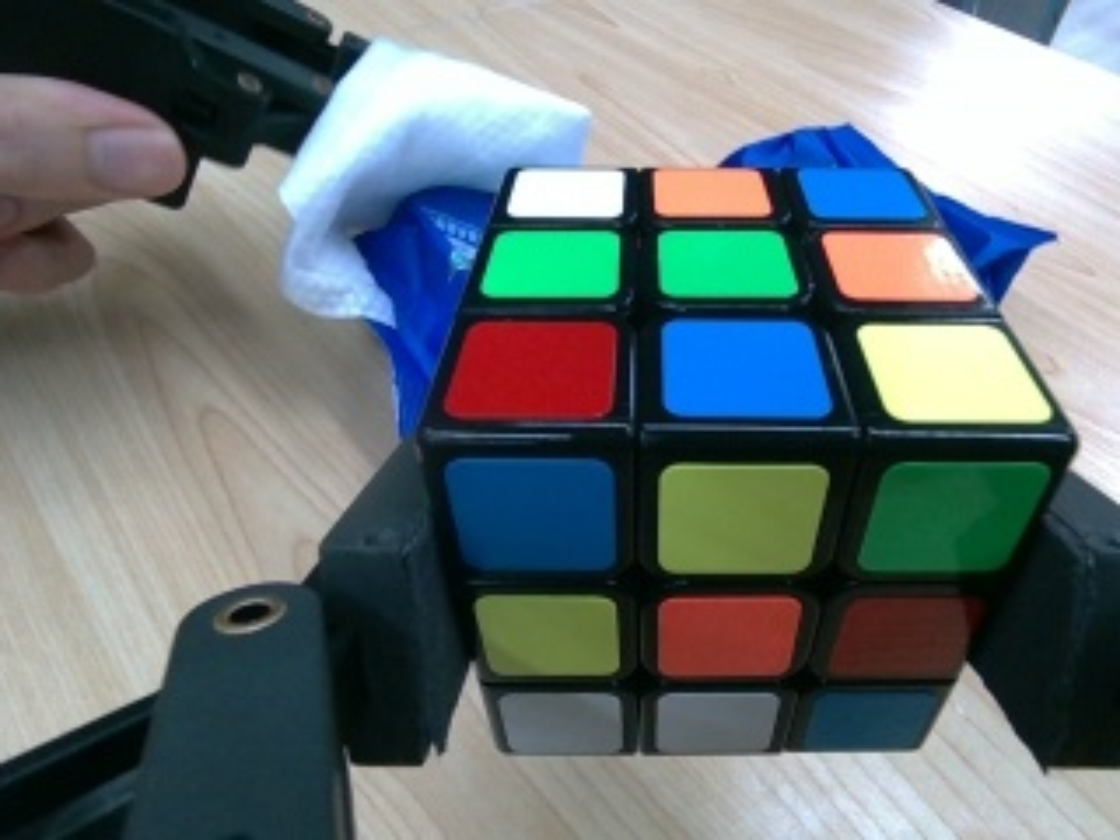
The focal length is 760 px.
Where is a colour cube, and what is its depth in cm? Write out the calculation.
Position in the image: (747, 439)
Opposite edges: (425, 462), (1065, 462)
Span in pixels = 1065 - 425 = 640 px
Actual span ≈ 5.8 cm
Depth = focal length × actual span / span in pixels = 760 × 5.8 / 640 = 6.9 cm
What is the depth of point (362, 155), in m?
0.190
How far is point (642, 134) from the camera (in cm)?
34.0
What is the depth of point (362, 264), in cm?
21.0
